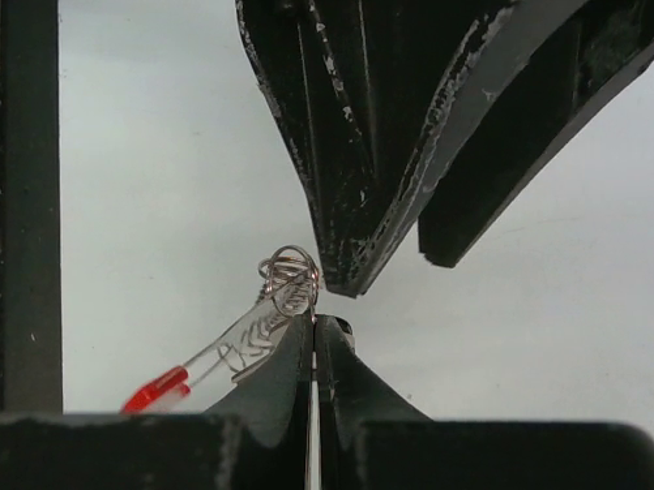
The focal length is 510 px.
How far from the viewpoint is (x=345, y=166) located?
0.119 meters

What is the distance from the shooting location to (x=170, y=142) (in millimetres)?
387

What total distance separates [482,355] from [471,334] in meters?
0.020

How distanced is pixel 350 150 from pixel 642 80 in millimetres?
653

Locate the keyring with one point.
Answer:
[287, 276]

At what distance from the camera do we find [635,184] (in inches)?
22.36

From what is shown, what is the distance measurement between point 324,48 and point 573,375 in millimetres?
451

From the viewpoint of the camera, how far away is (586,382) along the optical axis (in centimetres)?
46.9

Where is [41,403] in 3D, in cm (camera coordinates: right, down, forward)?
(-18.0, 9.9, 31.1)

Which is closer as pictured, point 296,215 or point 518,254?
point 296,215

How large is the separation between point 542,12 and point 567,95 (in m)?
0.041

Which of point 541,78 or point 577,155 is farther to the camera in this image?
point 577,155

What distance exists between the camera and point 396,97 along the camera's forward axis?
0.105 m

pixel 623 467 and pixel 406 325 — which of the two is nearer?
pixel 623 467

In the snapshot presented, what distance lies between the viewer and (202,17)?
0.427 metres

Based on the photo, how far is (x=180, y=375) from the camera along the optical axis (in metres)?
0.342

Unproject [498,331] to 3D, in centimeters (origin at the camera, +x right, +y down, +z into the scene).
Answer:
(15.1, 7.7, 44.8)

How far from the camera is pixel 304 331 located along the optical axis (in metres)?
0.125
